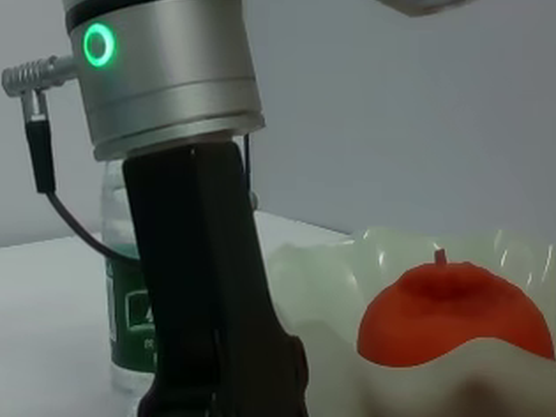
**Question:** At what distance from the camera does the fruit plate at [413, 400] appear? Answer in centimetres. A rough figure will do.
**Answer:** 46 centimetres

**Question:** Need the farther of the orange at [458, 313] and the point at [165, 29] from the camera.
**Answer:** The orange at [458, 313]

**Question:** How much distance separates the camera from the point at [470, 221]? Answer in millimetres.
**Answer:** 784 millimetres

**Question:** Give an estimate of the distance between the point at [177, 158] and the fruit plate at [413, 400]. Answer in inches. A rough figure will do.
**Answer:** 8 inches

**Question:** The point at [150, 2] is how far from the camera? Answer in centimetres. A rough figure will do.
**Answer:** 30 centimetres

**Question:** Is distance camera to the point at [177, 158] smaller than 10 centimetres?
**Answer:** No

